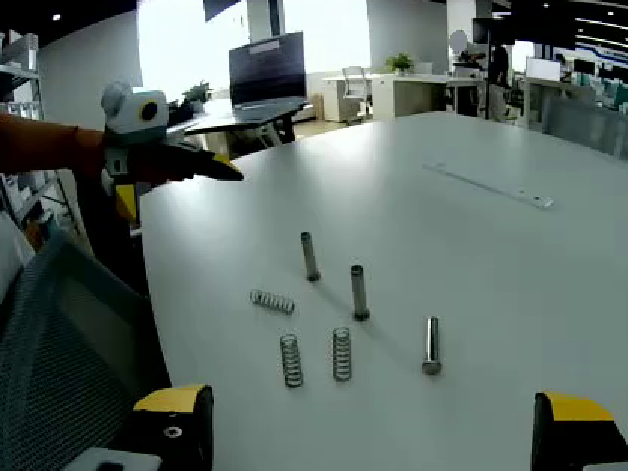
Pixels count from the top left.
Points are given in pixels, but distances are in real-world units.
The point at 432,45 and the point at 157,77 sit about 469.5 centimetres from each other.
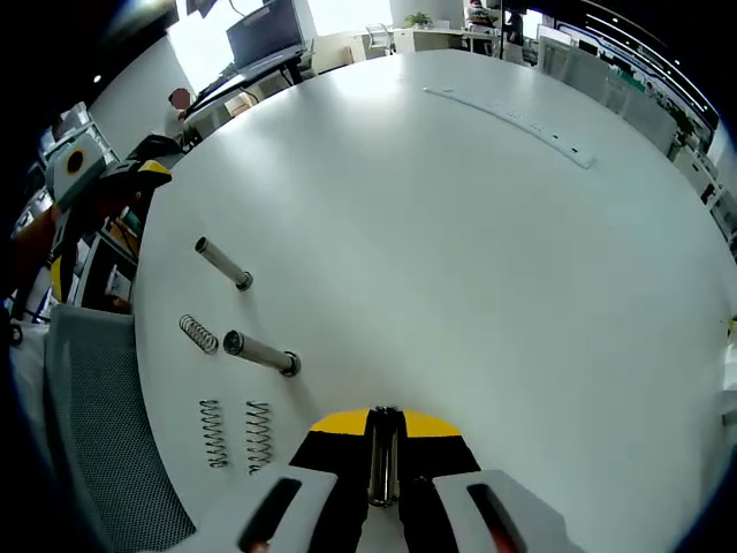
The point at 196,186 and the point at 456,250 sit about 41.4 centimetres from each other.
